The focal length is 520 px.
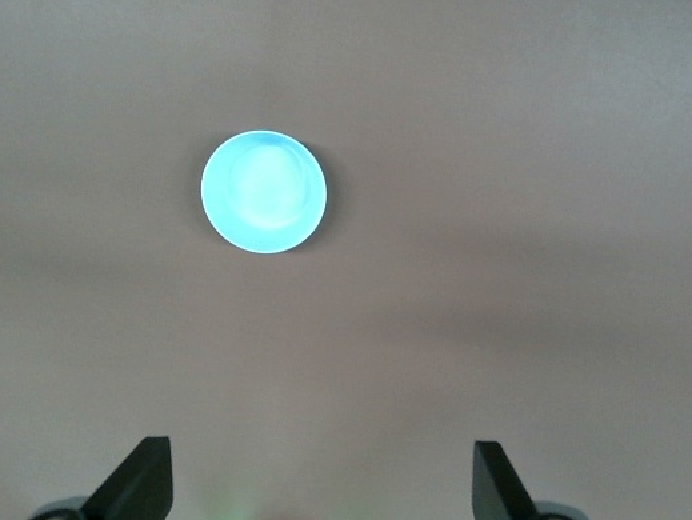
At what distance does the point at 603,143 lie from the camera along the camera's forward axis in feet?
1.747

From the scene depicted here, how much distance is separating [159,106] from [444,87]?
0.284m

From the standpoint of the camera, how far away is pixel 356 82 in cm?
51.1

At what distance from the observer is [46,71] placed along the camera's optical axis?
19.84 inches

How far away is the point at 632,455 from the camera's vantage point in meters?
0.656

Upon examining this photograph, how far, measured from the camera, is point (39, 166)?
53.2 centimetres

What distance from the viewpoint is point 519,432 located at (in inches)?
25.23

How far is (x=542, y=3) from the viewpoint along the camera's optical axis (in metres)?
0.491

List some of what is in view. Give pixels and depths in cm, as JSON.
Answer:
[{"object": "blue bowl", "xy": [263, 190], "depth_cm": 54.0}]

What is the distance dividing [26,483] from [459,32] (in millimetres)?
733

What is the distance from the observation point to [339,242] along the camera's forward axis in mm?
562

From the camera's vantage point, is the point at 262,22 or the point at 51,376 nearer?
the point at 262,22

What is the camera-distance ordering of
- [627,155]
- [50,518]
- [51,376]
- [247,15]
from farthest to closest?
[51,376]
[627,155]
[247,15]
[50,518]

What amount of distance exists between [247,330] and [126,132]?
0.244 metres

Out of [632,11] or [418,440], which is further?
[418,440]

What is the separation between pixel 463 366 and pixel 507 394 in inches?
2.75

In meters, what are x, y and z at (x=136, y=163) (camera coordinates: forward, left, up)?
(0.533, 0.214, 0.099)

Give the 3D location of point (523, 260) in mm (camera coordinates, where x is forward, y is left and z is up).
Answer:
(571, -198, -1)
